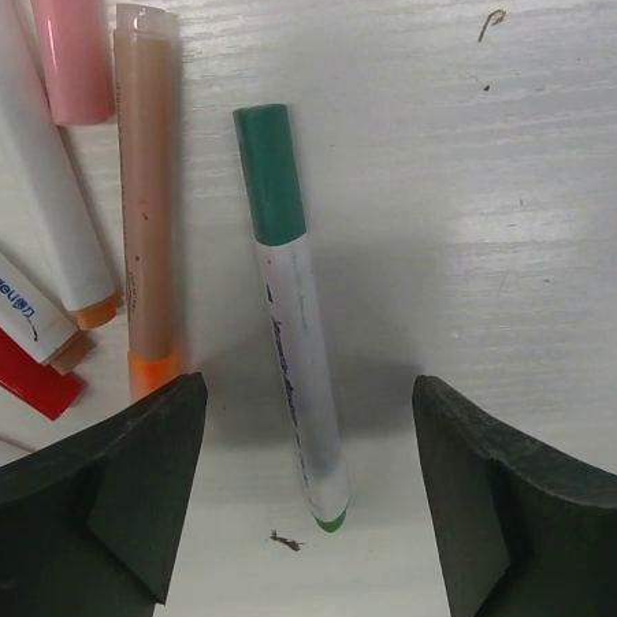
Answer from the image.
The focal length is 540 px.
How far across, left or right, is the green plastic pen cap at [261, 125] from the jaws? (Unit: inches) 0.3 inches left
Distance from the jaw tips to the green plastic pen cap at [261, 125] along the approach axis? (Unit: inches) around 1.0 inches
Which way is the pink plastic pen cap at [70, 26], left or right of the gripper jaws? left
